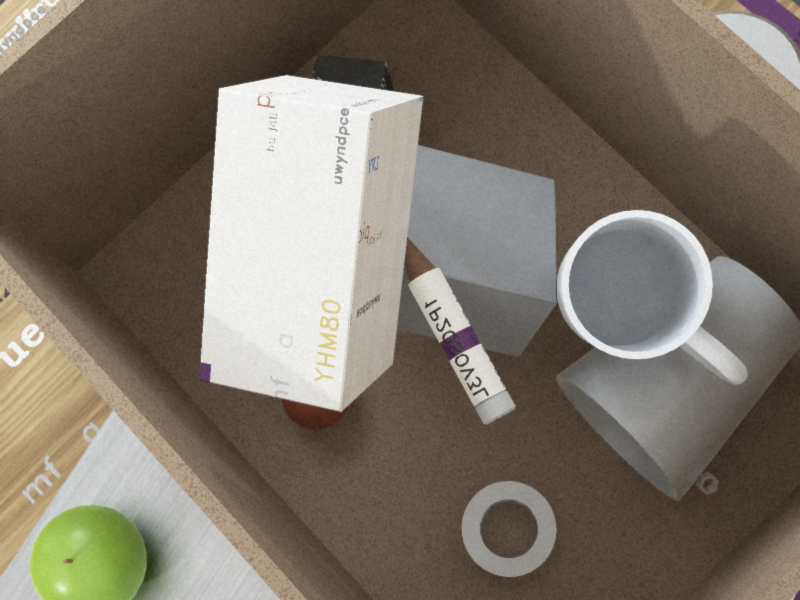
estimated depth of the cup @ x=683, y=388: 0.64 m.
closest to lens, the marker @ x=457, y=337 or the surface at x=384, y=83: The marker @ x=457, y=337.
the marker @ x=457, y=337 / the surface at x=740, y=455 distance: 0.22 m.
the surface at x=619, y=568 depth estimate: 0.70 m.
the box @ x=307, y=237 distance from viewpoint: 0.53 m.
camera depth of the surface at x=127, y=290: 0.77 m.
camera range to the surface at x=431, y=77: 0.78 m.
measured depth of the surface at x=572, y=162: 0.76 m.
